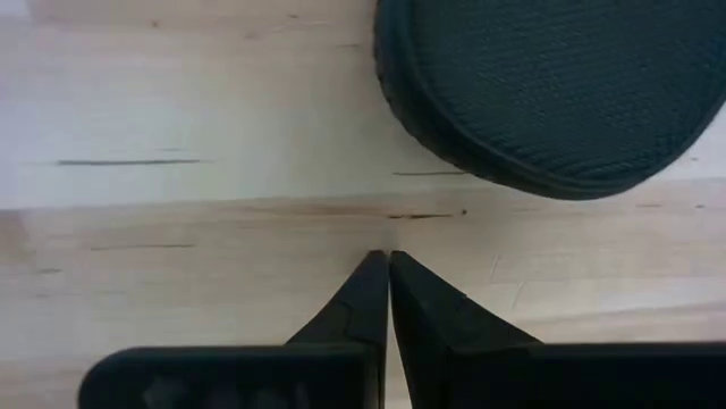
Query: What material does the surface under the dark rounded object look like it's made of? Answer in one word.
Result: Wood
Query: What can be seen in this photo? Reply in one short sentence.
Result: A dark rounded object with a textured surface sits on a pale wooden surface, with black gripper jaws at the bottom edge.
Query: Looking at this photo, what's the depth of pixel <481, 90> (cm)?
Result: 8.2 cm
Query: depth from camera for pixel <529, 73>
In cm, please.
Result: 8.3 cm
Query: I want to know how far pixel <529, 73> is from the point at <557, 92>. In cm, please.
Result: 0.8 cm
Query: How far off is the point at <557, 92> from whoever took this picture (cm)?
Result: 8.4 cm
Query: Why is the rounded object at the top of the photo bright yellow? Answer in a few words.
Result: It isn't yellow; it's dark.
